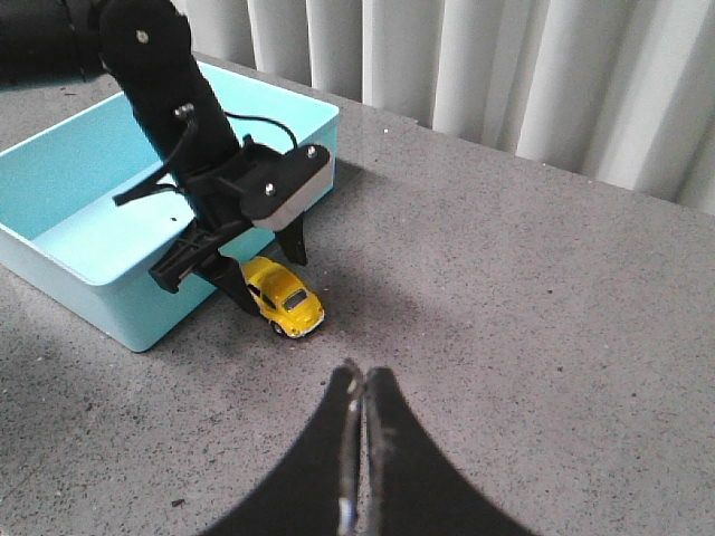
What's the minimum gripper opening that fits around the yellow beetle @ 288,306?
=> That'd be about 4.5 cm.
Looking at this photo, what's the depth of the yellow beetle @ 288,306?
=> About 48.5 cm.
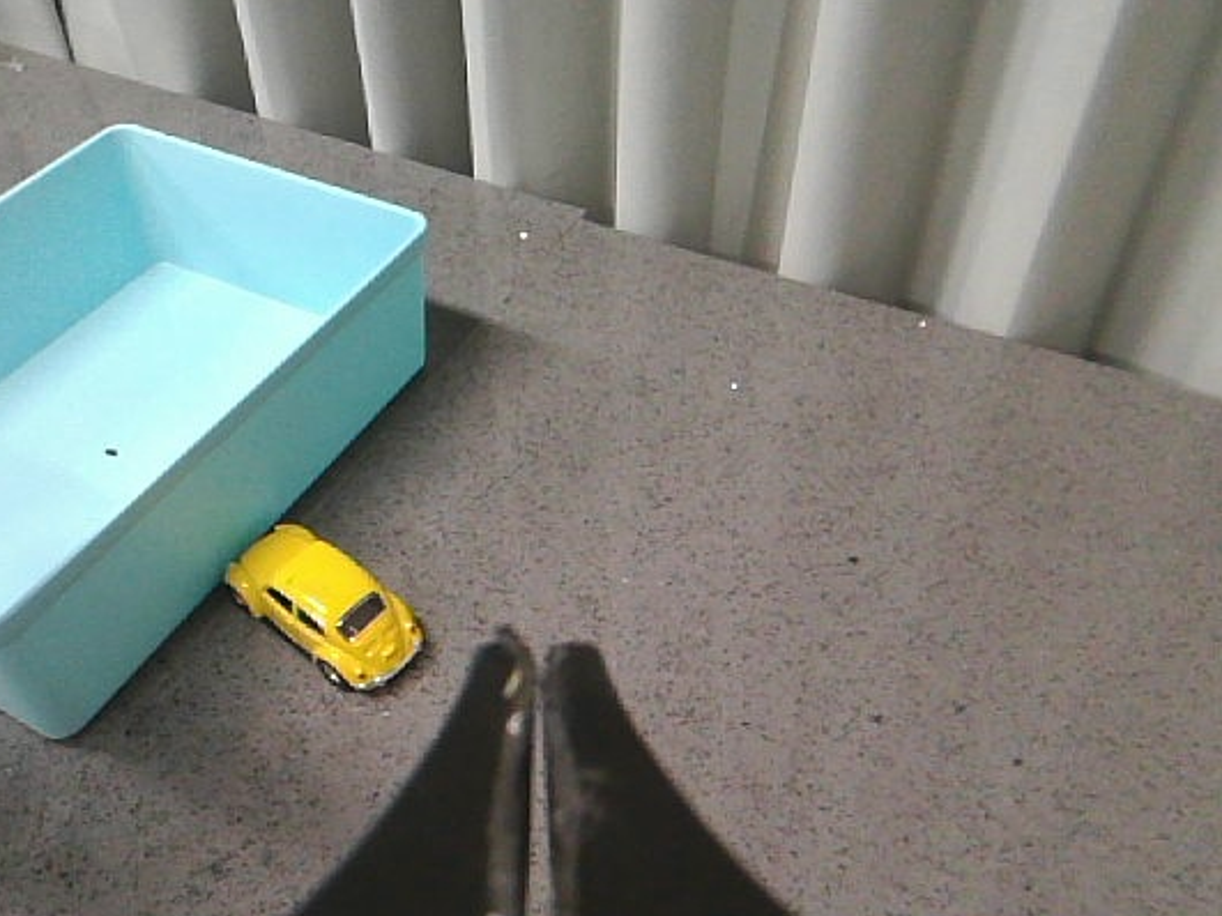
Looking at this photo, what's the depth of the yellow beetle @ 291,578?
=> About 53.1 cm.
